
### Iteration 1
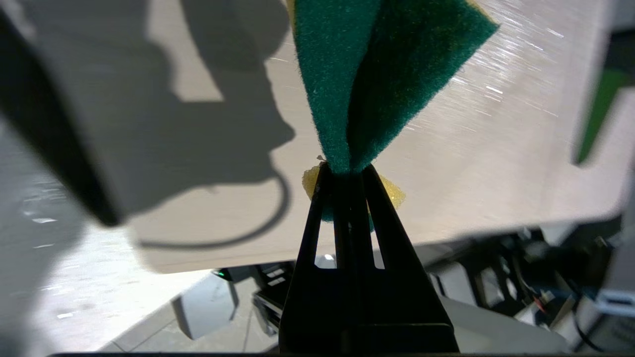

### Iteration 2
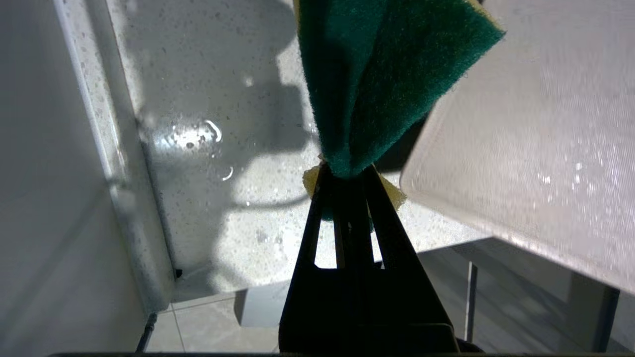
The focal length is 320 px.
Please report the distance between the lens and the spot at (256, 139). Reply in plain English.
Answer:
Around 299 millimetres.
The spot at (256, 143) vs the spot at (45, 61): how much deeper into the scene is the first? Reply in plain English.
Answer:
About 112 millimetres further away.
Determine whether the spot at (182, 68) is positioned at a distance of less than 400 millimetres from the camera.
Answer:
yes
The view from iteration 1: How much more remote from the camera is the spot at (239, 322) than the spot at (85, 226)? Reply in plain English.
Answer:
It's 1043 millimetres deeper.
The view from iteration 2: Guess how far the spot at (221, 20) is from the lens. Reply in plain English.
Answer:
The spot at (221, 20) sits about 272 millimetres away.
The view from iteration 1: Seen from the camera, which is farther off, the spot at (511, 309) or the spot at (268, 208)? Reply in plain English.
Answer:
The spot at (511, 309) lies farther out.
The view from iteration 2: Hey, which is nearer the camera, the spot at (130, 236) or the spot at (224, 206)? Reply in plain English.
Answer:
Closer: the spot at (130, 236)
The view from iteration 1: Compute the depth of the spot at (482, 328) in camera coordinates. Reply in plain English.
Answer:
344 millimetres.
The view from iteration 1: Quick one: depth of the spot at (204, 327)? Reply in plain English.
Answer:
Around 982 millimetres.
